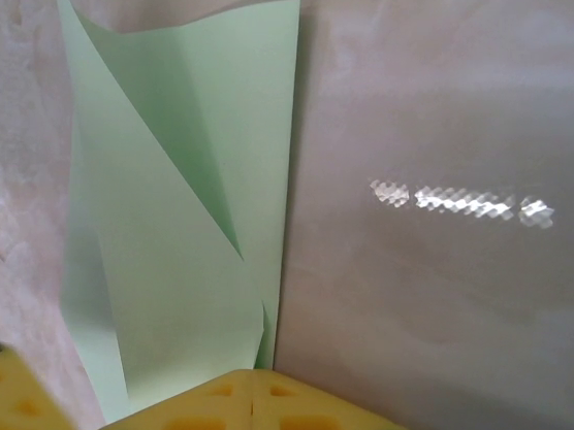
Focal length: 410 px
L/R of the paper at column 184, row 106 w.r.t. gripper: left
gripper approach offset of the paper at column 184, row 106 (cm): 3.1
